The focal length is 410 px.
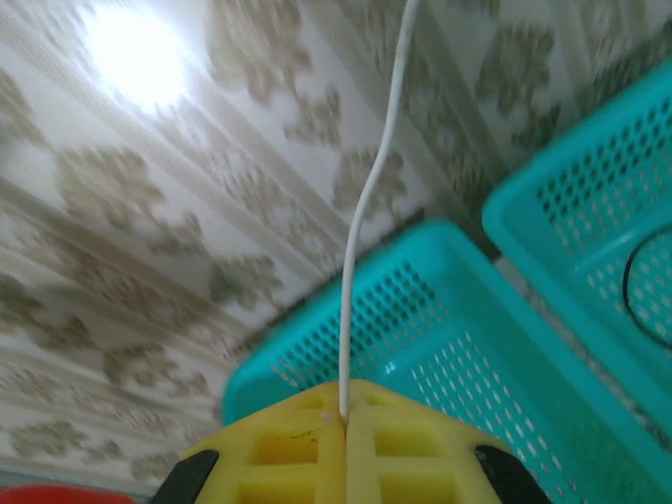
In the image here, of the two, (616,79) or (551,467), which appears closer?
(551,467)

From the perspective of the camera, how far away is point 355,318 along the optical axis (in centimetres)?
37.5

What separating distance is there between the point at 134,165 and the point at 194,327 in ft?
0.55

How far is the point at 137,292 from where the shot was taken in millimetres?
344

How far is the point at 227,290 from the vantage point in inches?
14.51

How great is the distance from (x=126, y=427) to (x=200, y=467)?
47.2 cm

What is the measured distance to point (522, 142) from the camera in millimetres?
355

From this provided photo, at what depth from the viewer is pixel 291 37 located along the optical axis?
25.8 cm

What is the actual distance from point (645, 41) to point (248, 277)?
382mm

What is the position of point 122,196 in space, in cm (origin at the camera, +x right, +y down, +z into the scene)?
(-15.6, -4.0, 29.1)

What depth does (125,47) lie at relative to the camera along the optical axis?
0.778 feet

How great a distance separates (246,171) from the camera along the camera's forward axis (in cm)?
30.4

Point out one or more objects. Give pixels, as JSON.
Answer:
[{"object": "white cable", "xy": [354, 230]}]

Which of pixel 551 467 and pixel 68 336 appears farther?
pixel 68 336

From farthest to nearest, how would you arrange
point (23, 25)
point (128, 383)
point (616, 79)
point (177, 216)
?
point (128, 383), point (616, 79), point (177, 216), point (23, 25)

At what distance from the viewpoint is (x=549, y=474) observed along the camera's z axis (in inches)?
11.41

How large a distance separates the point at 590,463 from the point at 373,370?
195mm

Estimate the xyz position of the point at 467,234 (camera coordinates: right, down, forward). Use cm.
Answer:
(12.6, -1.8, 40.3)
